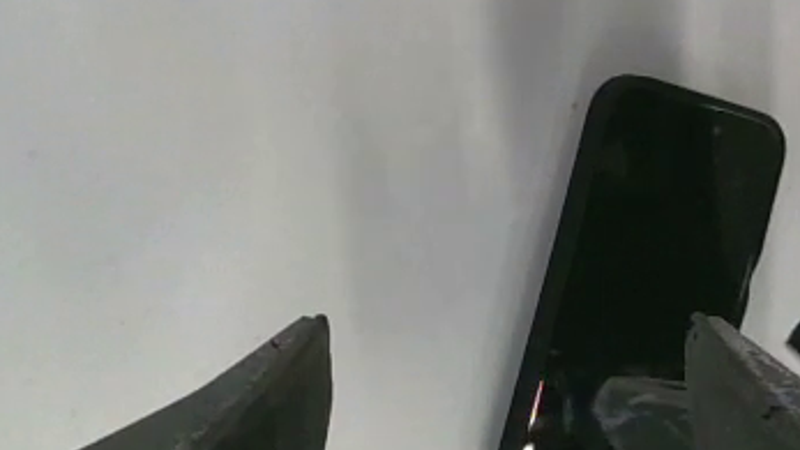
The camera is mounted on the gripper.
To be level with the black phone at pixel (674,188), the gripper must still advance 11.5 centimeters.
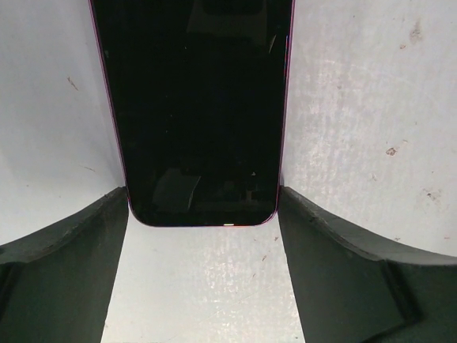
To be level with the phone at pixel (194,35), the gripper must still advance 2.2 centimeters.
